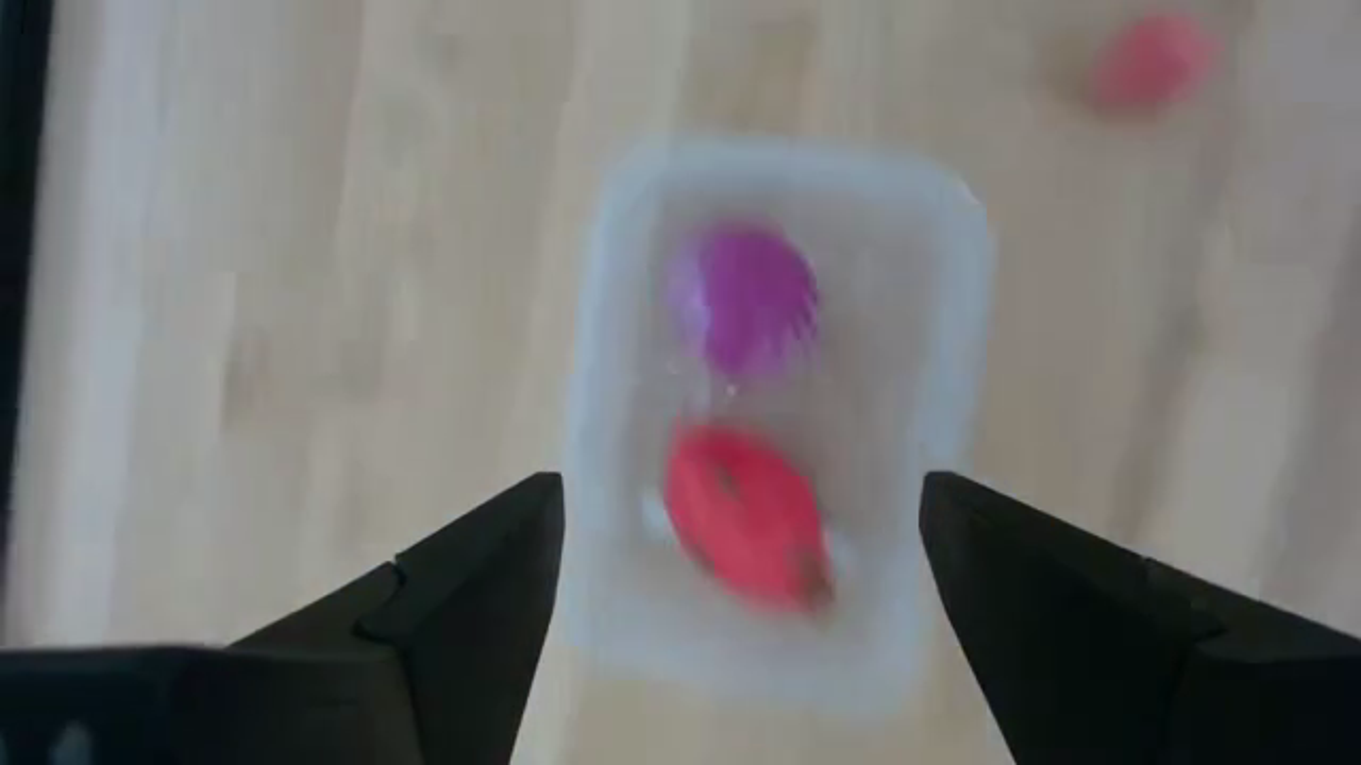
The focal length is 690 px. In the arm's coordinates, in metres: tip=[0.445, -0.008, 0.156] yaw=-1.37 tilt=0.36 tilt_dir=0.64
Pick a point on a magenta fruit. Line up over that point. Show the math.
Magenta fruit: pixel (743, 296)
Where the gripper would land: (780, 430)
Error right in the picture ≈ -0.011 m
Error up in the picture ≈ 0.047 m
Picture right, in the arm's axes = (cos(yaw), sin(yaw)) = (cos(-1.37), sin(-1.37)) = (0.199, -0.980)
Picture up, in the arm's axes = (-sin(yaw), cos(yaw)) = (0.980, 0.199)
Move = error right × picture right + error up × picture up = -0.011 × (0.199, -0.980) + 0.047 × (0.980, 0.199) = (0.044, 0.020) m
New position = tip + move = (0.445, -0.008) + (0.044, 0.020) = (0.489, 0.012) m
Distance to move = √(0.044² + 0.020²) = 0.048 m
Lined up to begin with (within 0.02 m)? 0.048 ≥ 0.02, so no
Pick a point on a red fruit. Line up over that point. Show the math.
Red fruit: pixel (747, 511)
Where the gripper would land: (780, 430)
Error right in the picture ≈ -0.009 m
Error up in the picture ≈ -0.022 m
Picture right, in the arm's axes = (cos(yaw), sin(yaw)) = (cos(-1.37), sin(-1.37)) = (0.199, -0.980)
Picture up, in the arm's axes = (-sin(yaw), cos(yaw)) = (0.980, 0.199)
Move = error right × picture right + error up × picture up = -0.009 × (0.199, -0.980) + (-0.022) × (0.980, 0.199) = (-0.023, 0.004) m
New position = tip + move = (0.445, -0.008) + (-0.023, 0.004) = (0.422, -0.004) m
Distance to move = √((-0.023)² + 0.004²) = 0.023 m
Lined up to begin with (within 0.02 m)? 0.023 ≥ 0.02, so no
